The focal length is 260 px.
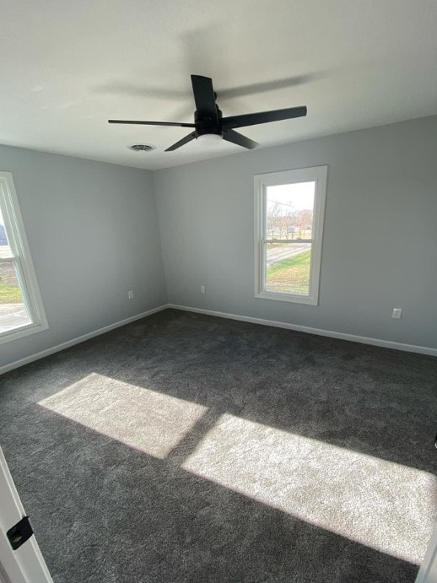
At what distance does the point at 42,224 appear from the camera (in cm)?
317

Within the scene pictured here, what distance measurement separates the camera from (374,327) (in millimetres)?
3069

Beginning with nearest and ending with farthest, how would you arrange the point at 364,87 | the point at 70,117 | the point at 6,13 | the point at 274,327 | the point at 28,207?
the point at 6,13
the point at 364,87
the point at 70,117
the point at 28,207
the point at 274,327

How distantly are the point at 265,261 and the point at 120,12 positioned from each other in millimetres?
2859

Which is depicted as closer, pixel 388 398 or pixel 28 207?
pixel 388 398

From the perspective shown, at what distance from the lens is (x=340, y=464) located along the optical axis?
1.62m

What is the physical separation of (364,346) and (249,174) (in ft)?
8.75

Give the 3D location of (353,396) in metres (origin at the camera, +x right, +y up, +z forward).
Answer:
(1.22, -0.94, 2.25)

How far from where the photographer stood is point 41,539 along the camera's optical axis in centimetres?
133

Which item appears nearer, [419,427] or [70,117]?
[419,427]

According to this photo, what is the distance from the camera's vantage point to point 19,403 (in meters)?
2.41

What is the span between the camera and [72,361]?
3.13 metres

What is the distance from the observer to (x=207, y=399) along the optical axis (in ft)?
7.61

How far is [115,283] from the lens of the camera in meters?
4.04

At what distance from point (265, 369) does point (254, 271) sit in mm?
1545

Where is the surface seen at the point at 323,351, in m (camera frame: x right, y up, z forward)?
(1.26, -0.72, 3.02)

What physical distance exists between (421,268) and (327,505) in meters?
2.48

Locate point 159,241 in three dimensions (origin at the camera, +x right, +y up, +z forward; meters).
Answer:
(-1.03, 0.87, 4.64)

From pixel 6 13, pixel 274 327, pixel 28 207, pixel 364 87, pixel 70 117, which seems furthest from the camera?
pixel 274 327

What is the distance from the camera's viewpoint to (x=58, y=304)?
339cm

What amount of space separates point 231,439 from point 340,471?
29.1 inches

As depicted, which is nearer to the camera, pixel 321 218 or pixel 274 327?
pixel 321 218

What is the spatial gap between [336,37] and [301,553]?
2.62 m
